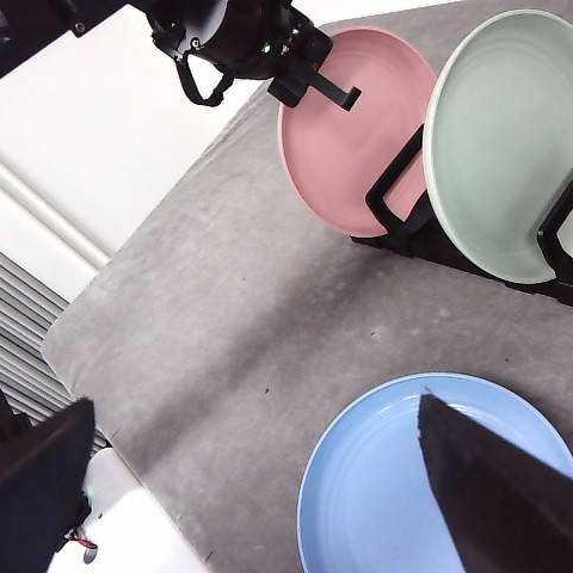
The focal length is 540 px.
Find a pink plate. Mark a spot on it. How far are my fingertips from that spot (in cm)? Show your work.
Where the fingertips would meet: at (261, 414), depth ≈ 12.3 cm
Pink plate: at (338, 149), depth ≈ 55.4 cm
Forward = object depth − fingertip depth = 55.4 − 12.3 = 43.1 cm
Right of the fingertips ≈ 8.3 cm
Down from the fingertips ≈ -16.9 cm
Straight-line distance = √(forward² + right² + down²) = √(43.1² + 8.3² + (-16.9)²) = 47.0 cm
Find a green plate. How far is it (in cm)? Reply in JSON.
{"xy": [524, 102], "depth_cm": 42.2}
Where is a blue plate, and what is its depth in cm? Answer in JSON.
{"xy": [370, 518], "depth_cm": 40.6}
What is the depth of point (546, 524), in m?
0.077
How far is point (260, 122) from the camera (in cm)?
93.2
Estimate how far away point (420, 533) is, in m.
0.381
